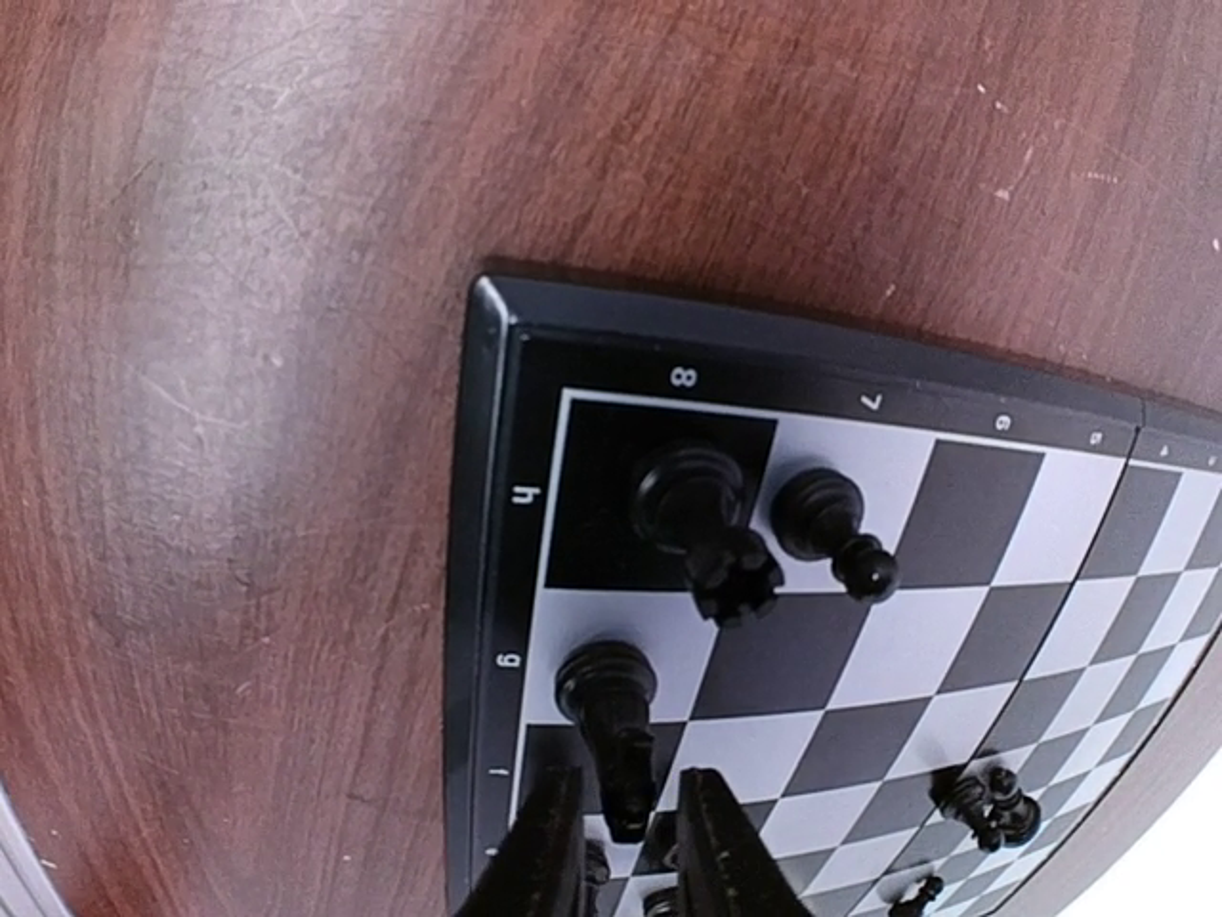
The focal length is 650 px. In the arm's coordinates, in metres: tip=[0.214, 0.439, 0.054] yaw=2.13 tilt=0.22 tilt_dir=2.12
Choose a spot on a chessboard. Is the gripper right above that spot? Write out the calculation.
Chessboard: at (1045, 507)
Spot straight below the gripper: (631, 800)
Gap right in the picture ≈ 0.095 m
Gap up in the picture ≈ 0.028 m
Picture right, in the arm's axes = (cos(yaw), sin(yaw)) = (cos(2.13), sin(2.13)) = (-0.531, 0.848)
Picture up, in the arm's axes = (-sin(yaw), cos(yaw)) = (-0.848, -0.531)
Move = gap right × picture right + gap up × picture up = 0.095 × (-0.531, 0.848) + 0.028 × (-0.848, -0.531) = (-0.074, 0.066) m
Target = tip + move = (0.214, 0.439) + (-0.074, 0.066) = (0.140, 0.505) m
Distance to move = √((-0.074)² + 0.066²) = 0.099 m
Lined up (within 0.02 m)? 0.099 ≥ 0.02, so no
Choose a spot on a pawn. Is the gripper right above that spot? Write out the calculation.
Pawn: at (821, 505)
Spot straight below the gripper: (631, 800)
Gap right in the picture ≈ 0.034 m
Gap up in the picture ≈ 0.040 m
Picture right, in the arm's axes = (cos(yaw), sin(yaw)) = (cos(2.13), sin(2.13)) = (-0.531, 0.848)
Picture up, in the arm's axes = (-sin(yaw), cos(yaw)) = (-0.848, -0.531)
Move = gap right × picture right + gap up × picture up = 0.034 × (-0.531, 0.848) + 0.040 × (-0.848, -0.531) = (-0.052, 0.008) m
Target = tip + move = (0.214, 0.439) + (-0.052, 0.008) = (0.162, 0.447) m
Distance to move = √((-0.052)² + 0.008²) = 0.053 m
Lined up (within 0.02 m)? 0.053 ≥ 0.02, so no
